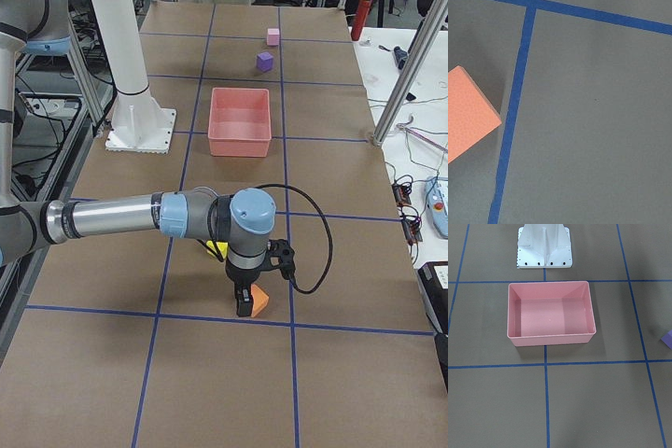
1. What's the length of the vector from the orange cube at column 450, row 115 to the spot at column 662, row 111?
21.8 centimetres
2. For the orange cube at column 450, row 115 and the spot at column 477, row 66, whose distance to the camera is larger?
The spot at column 477, row 66
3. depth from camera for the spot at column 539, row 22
35.9 centimetres
